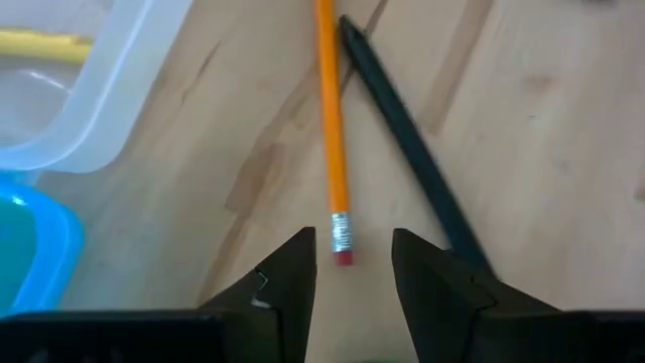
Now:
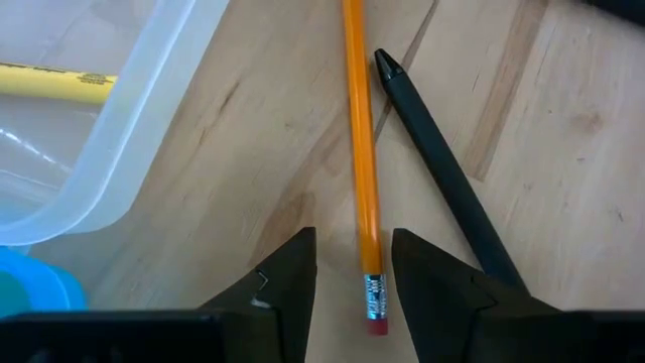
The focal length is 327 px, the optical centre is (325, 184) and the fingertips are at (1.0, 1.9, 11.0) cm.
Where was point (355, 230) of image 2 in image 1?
[323, 178]
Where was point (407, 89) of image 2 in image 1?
[369, 56]
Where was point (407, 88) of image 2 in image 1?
[369, 55]
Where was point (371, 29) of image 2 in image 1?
out of view
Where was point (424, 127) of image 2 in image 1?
[384, 92]
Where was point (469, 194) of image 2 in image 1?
[427, 154]
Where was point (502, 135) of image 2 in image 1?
[458, 94]
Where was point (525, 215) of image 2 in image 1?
[477, 167]
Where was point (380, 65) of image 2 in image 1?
[344, 30]
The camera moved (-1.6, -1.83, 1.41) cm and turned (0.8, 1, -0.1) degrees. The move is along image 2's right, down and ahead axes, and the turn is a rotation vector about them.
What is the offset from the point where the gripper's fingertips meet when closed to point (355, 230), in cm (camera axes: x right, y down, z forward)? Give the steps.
Same point in image 1: (323, 178)
Lens distortion: small
With the camera's turn undone = (323, 178) rotated by (-0.8, -1, 0.1) degrees = (317, 183)
Parallax in y = 183 - 230 = -47 px
Pixels from centre = 183 - 184 = -1 px
Depth = (focal length · move down - pixels from centre · move ahead) / parallax = (327 · (-1.83) - (-1) · 1.41) / (-47) = (-598.41 - (-1.41)) / (-47) = -597 / (-47) = 12.7 cm
Right of the camera = (x - centre x) · depth / focal length = (355 - 325) · 12.7 / 327 = 1.2 cm
Down from the camera = (y - centre y) · depth / focal length = (230 - 184) · 12.7 / 327 = 1.8 cm
From the fingertips = (right, down, depth) - fingertips = (1.2, 1.8, 12.7) - (1.0, 1.9, 11.0) = (0.2, -0.1, 1.7) cm
Is that point where the fingertips would close? no
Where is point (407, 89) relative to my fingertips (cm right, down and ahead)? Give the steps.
Same point in image 1: (369, 56)
Lens distortion: small
With the camera's turn undone = (369, 56) rotated by (-0.8, -1, 0.1) degrees = (363, 62)
Parallax in x = 363 - 407 = -44 px
Pixels from centre = 363 - 325 = 38 px
Depth = (focal length · move right - pixels from centre · move ahead) / parallax = (327 · (-1.6) - 38 · 1.41) / (-44) = (-523.2 - 53.58) / (-44) = -576.78 / (-44) = 13.1 cm
Right of the camera = (x - centre x) · depth / focal length = (407 - 325) · 13.1 / 327 = 3.3 cm
Down from the camera = (y - centre y) · depth / focal length = (89 - 184) · 13.1 / 327 = -3.8 cm
From the fingertips = (right, down, depth) - fingertips = (3.3, -3.8, 13.1) - (1.0, 1.9, 11.0) = (2.3, -5.7, 2.1) cm
Is that point where the fingertips would close? no
